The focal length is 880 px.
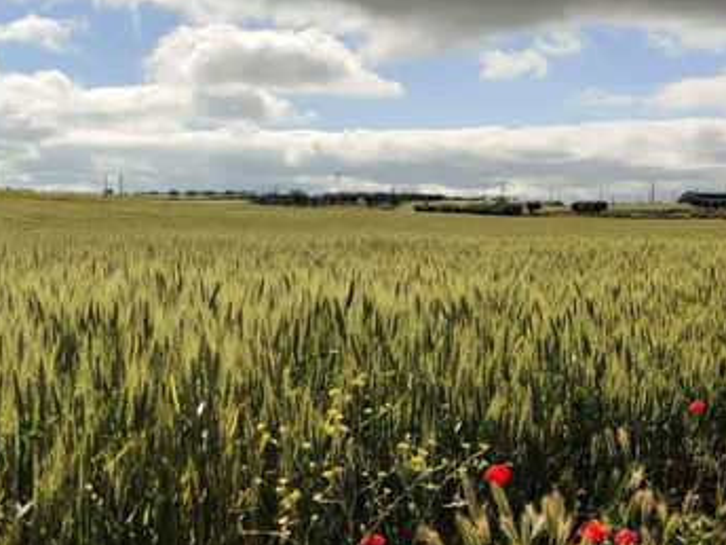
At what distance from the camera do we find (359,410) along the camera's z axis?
12.4 feet

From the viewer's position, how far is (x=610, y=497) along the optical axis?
463cm

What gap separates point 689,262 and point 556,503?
34.2ft

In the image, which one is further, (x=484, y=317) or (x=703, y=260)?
(x=703, y=260)

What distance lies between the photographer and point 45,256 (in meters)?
10.2

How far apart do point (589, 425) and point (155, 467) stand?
2736mm

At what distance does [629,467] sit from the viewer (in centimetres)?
487

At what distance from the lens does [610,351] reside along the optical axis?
5175 mm

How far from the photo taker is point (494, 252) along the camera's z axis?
14.9 meters

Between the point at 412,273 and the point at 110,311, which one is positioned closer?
the point at 110,311

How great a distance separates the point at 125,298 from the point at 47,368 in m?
2.17

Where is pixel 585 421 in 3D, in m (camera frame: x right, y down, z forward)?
(1.15, 0.78, 4.78)

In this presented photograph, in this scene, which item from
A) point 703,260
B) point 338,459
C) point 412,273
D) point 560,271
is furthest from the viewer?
point 703,260

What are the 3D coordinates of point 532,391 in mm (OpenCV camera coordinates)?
(842, 601, 4579)

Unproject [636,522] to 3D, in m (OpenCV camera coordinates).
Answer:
(1.33, 1.23, 4.56)

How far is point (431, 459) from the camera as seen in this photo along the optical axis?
12.4 ft

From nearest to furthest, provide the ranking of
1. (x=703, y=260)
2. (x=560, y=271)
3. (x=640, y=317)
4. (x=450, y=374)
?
(x=450, y=374) < (x=640, y=317) < (x=560, y=271) < (x=703, y=260)

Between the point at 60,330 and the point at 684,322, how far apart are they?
4.57m

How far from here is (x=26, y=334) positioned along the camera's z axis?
11.4ft

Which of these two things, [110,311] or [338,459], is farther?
[110,311]

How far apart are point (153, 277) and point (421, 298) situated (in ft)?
6.91

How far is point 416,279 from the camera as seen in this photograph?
299 inches

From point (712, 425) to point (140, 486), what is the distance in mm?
4091
